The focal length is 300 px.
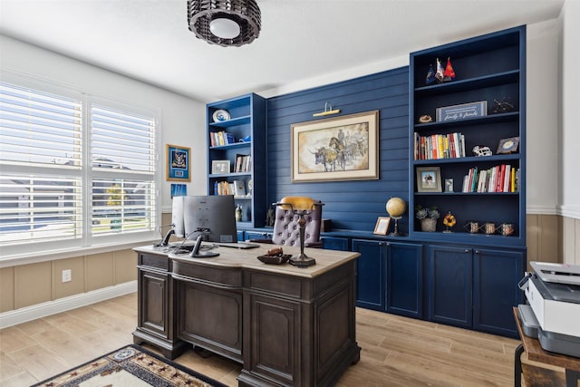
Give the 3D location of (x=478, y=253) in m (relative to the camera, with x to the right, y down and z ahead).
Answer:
(1.70, 0.54, 2.73)

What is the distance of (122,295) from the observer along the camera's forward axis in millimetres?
3826

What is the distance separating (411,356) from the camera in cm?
232

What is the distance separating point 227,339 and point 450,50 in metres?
3.25

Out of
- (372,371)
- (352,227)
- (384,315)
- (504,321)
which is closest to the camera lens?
(372,371)

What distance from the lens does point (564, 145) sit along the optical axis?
2.54 m

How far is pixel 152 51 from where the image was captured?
3.25 m

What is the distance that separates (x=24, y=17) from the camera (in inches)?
104

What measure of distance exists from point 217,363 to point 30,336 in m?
1.85

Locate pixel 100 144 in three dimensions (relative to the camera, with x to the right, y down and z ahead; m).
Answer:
(-2.29, -0.59, 3.64)

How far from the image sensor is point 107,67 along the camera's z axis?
366 centimetres

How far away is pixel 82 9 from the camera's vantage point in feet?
8.28

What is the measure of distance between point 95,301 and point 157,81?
2894mm

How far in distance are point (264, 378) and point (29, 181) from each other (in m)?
3.03

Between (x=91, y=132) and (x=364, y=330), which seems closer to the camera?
(x=364, y=330)

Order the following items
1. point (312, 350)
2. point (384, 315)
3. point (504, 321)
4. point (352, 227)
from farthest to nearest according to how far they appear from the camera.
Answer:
point (352, 227) > point (384, 315) > point (504, 321) > point (312, 350)

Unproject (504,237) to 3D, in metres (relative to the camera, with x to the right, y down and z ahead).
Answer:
(1.89, 0.39, 2.66)

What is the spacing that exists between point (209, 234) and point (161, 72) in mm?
2602

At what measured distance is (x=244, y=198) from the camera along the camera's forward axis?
4551 mm

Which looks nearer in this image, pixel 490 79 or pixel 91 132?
pixel 490 79

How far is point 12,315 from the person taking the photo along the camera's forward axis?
9.59ft

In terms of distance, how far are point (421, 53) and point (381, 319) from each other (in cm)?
270

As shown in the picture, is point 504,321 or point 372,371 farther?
point 504,321
